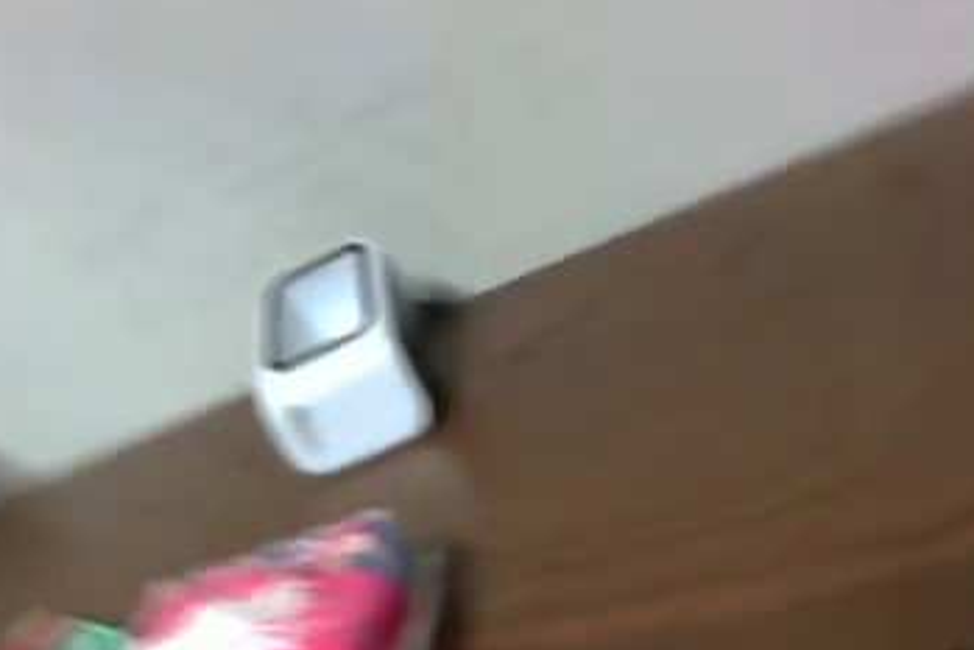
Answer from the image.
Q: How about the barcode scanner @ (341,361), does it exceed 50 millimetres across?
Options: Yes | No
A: Yes
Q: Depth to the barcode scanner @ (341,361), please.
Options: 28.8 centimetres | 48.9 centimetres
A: 48.9 centimetres
